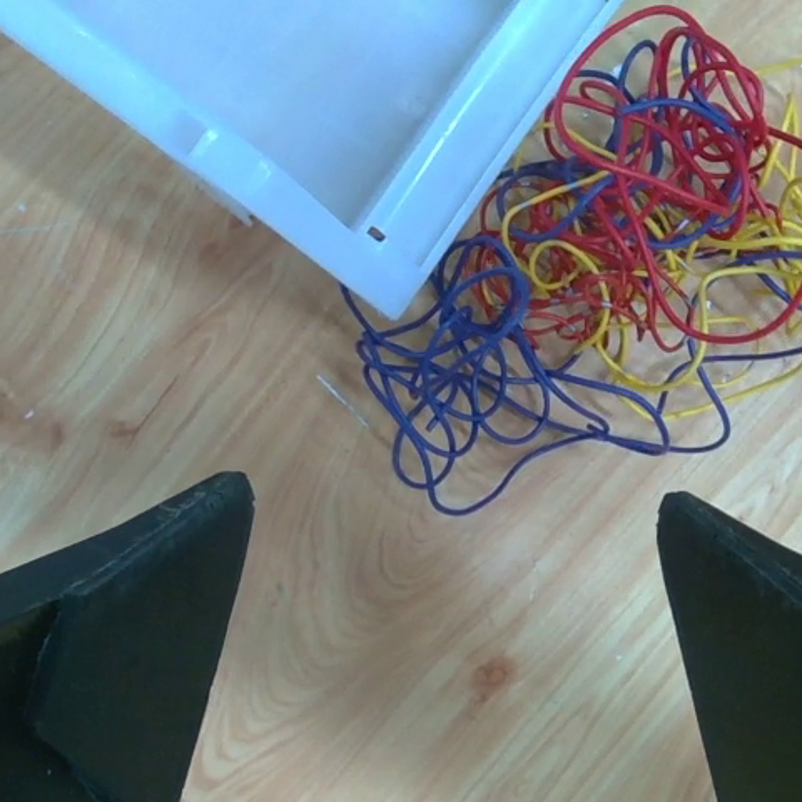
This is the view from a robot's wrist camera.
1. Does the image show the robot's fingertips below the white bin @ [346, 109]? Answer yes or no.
Yes
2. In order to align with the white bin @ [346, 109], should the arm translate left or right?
left
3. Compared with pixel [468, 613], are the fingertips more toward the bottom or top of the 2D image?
Top
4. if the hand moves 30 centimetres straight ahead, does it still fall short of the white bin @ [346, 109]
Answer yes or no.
No
